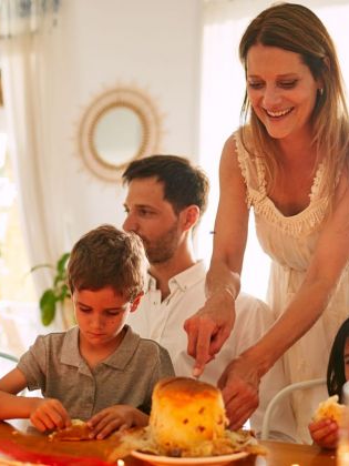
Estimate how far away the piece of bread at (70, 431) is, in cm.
126.3
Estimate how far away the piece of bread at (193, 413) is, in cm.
100.3
